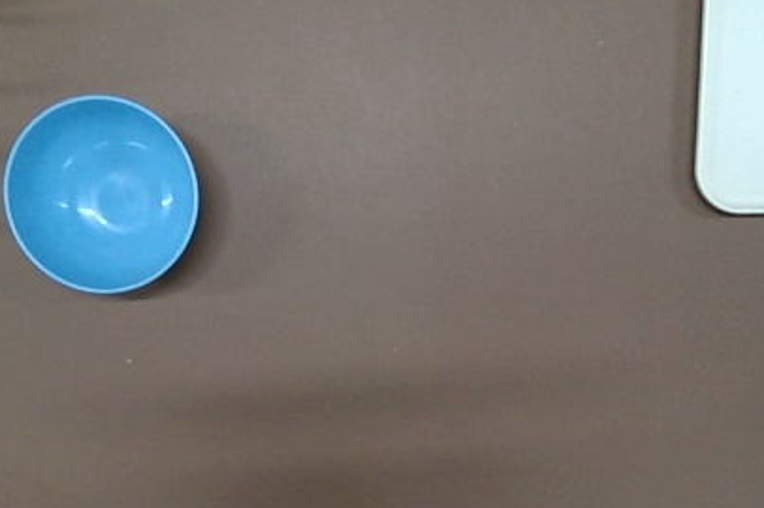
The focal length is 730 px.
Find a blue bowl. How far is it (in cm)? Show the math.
Position in the image: (98, 174)
Endpoints: (101, 96), (101, 292)
Size in the image = 292 - 96 = 196 px
Physical size ~ 13.4 cm
Depth = focal length * physical size / size in the image = 730 * 13.4 / 196 = 49.9 cm
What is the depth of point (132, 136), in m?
0.518
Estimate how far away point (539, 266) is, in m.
0.547
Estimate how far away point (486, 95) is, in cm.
53.3
